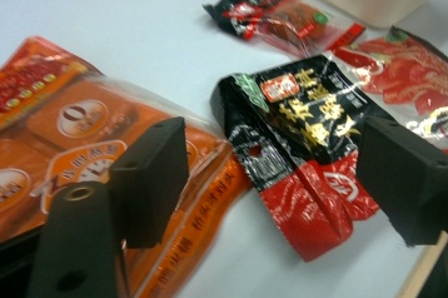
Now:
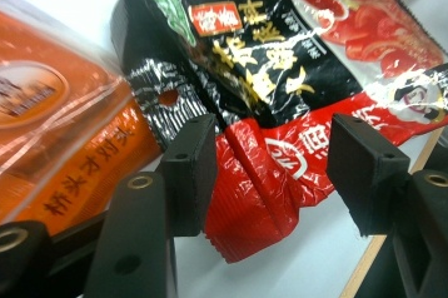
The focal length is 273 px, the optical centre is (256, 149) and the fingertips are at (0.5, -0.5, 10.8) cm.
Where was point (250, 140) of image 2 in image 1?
[313, 175]
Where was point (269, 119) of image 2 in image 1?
[326, 158]
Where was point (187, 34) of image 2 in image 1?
[262, 104]
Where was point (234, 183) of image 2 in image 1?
[305, 206]
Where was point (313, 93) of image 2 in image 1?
[359, 134]
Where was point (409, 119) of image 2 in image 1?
[446, 147]
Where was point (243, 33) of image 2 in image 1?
[301, 95]
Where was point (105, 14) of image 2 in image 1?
[205, 95]
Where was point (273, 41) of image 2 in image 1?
[323, 98]
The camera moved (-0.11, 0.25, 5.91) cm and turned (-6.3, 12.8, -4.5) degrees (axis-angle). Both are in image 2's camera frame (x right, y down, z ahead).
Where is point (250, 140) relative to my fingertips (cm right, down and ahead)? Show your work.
Same point in image 1: (313, 175)
Lens distortion: small
With the camera's turn undone = (313, 175) rotated by (6.3, -12.8, 4.5) degrees = (250, 146)
Disparity in y = 146 - 140 = 6 px, too small to triangulate
Depth: about 11.9 cm
Right of the camera = (x - centre x) * depth / focal length = (250 - 256) * 11.9 / 273 = -0.3 cm
Down from the camera = (y - centre y) * depth / focal length = (140 - 149) * 11.9 / 273 = -0.4 cm
Offset = (right, down, depth) - fingertips = (-0.3, -0.4, 11.9) - (0.5, -0.5, 10.8) = (-0.8, 0.1, 1.1) cm
Between the fingers? maybe
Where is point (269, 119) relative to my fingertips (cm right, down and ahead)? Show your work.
Same point in image 1: (326, 158)
Lens distortion: small
With the camera's turn undone = (326, 158) rotated by (6.3, -12.8, 4.5) degrees = (264, 131)
Disparity in y = 131 - 119 = 12 px
Pixels from centre = 131 - 149 = -18 px
Depth = (focal length * move down - pixels from centre * move ahead) / disparity = (273 * 0.25 - (-18) * 5.91) / 12 = (68.25 - (-106.38)) / 12 = 174.63 / 12 = 14.6 cm
Right of the camera = (x - centre x) * depth / focal length = (269 - 256) * 14.6 / 273 = 0.7 cm
Down from the camera = (y - centre y) * depth / focal length = (119 - 149) * 14.6 / 273 = -1.6 cm
Offset = (right, down, depth) - fingertips = (0.7, -1.6, 14.6) - (0.5, -0.5, 10.8) = (0.2, -1.1, 3.8) cm
Between the fingers? no
